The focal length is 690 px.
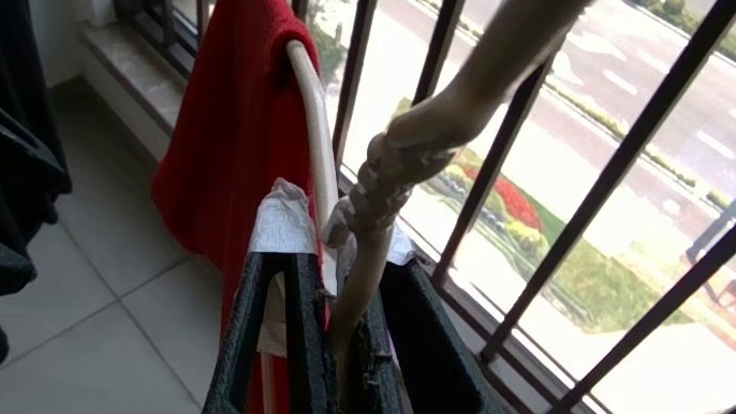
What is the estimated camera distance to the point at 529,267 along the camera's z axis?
3.344 feet

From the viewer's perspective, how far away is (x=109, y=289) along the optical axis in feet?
4.742

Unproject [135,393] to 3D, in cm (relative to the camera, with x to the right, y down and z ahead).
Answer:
(-45.3, 36.8, 131.4)

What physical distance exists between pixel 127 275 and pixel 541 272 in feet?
2.976

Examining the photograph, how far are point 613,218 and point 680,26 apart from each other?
9.37 inches

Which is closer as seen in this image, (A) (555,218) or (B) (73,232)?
(A) (555,218)

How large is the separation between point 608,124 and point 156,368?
3.156 ft

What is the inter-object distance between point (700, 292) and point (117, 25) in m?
1.302

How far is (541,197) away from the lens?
37.01 inches

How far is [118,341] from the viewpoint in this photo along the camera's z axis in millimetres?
1374

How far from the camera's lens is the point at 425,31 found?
966mm

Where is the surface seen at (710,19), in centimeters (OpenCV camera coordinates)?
(30.0, -16.4, 67.3)

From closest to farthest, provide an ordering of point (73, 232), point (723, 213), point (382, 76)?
point (723, 213), point (382, 76), point (73, 232)

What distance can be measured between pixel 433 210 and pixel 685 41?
0.476 metres

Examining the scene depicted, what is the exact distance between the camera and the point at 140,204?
1583 millimetres

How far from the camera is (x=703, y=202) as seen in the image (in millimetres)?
767

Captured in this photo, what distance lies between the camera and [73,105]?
174.5 centimetres

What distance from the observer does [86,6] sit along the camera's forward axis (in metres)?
1.497

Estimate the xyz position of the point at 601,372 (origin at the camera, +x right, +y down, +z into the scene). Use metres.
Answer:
(0.304, 0.220, 0.957)

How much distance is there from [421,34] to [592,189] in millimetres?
309

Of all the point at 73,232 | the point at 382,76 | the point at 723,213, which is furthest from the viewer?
the point at 73,232
